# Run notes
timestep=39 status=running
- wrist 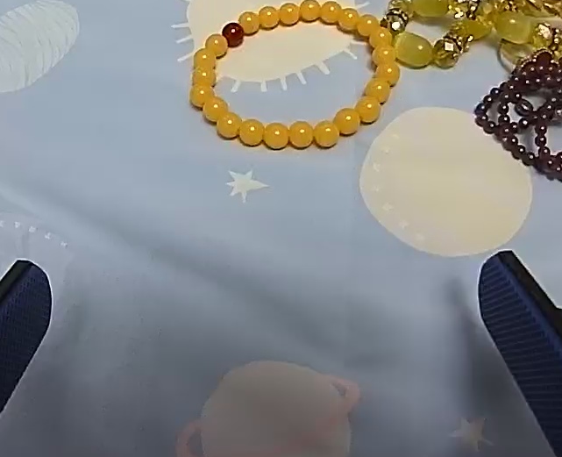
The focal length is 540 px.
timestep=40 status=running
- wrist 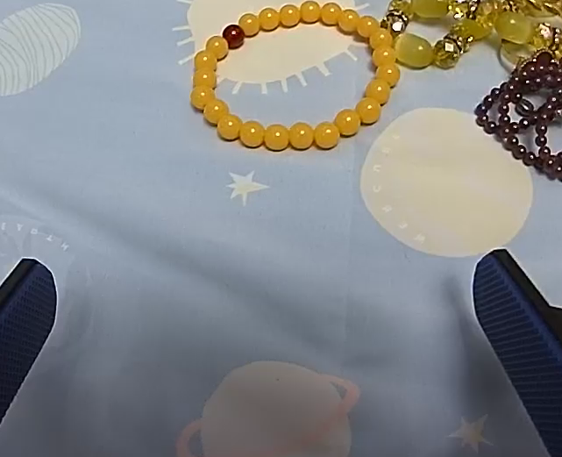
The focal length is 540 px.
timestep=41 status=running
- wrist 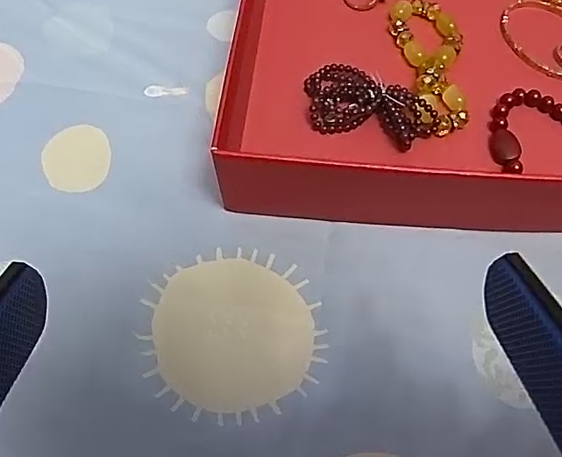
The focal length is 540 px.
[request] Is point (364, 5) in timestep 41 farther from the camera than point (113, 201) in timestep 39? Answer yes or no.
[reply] yes
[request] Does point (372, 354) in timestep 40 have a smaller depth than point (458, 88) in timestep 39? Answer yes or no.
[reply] yes
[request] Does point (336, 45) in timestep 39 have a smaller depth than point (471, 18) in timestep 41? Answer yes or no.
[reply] yes
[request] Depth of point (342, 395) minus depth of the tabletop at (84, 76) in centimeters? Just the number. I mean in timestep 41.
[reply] -5.4
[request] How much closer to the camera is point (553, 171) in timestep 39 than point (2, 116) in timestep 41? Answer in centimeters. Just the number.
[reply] 9.6
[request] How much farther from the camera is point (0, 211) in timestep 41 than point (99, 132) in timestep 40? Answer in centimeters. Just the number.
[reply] 5.4
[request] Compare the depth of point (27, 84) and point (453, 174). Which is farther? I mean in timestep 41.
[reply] point (27, 84)
